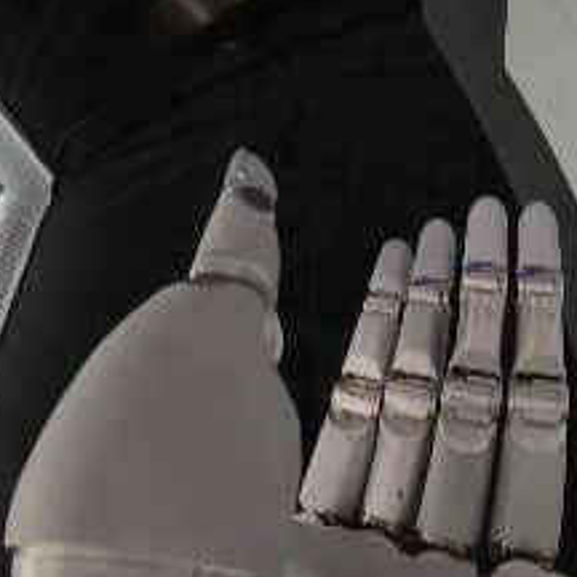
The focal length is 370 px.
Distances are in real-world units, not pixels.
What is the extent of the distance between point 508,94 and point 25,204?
6.338ft

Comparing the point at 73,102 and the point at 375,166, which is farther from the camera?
the point at 73,102

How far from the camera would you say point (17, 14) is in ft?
3.588

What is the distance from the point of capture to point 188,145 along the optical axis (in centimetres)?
123.0

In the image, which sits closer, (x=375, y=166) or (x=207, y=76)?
(x=375, y=166)

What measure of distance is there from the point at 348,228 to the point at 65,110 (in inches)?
54.93

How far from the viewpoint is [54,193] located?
1587 mm

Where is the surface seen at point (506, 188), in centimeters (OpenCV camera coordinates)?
(48.8, -18.5, 72.2)

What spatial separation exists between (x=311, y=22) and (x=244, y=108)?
339 millimetres

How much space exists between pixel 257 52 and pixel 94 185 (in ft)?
2.688

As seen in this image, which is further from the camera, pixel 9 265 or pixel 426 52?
pixel 9 265

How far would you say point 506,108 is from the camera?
1.054 ft

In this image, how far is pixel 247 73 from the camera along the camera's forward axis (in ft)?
4.122

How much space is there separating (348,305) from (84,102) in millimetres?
1382

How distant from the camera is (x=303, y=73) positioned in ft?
3.733

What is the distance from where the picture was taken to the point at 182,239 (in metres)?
1.060

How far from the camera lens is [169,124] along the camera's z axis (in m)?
1.338

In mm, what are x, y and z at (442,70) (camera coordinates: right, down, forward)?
(439, -505, 926)

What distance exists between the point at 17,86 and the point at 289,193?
142.1 centimetres

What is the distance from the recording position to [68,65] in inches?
49.79

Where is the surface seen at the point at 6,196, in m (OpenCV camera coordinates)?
(-1.345, -0.372, 1.415)
